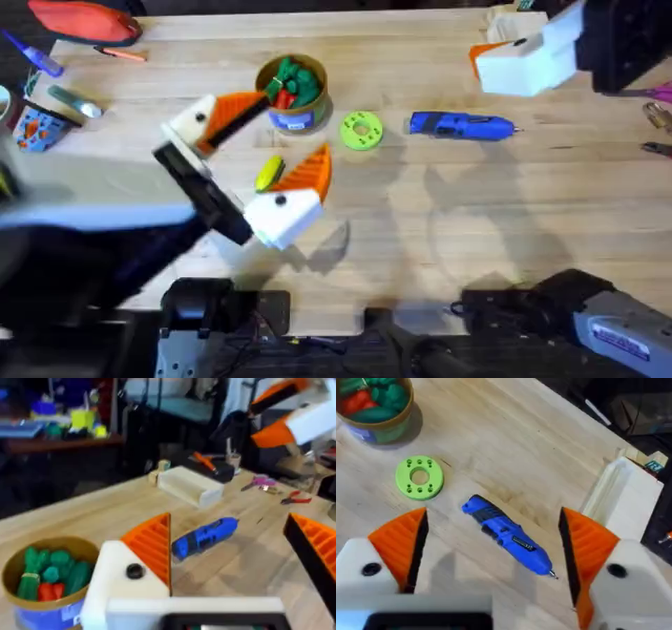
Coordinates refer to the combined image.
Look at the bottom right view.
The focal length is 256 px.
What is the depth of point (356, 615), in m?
0.10
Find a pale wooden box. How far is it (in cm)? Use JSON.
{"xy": [625, 498], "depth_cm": 53.1}
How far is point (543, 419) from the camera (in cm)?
60.5
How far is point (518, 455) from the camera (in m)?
0.57
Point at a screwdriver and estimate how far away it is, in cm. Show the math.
Position in the image: (505, 535)
Edges: (504, 548), (521, 528)
Size in pixels = sqrt((521 - 504)^2 + (548 - 528)^2) = 26 px
True size: about 5.0 cm
Depth = focal length * true size / size in pixels = 256 * 5.0 / 26 = 49.2 cm
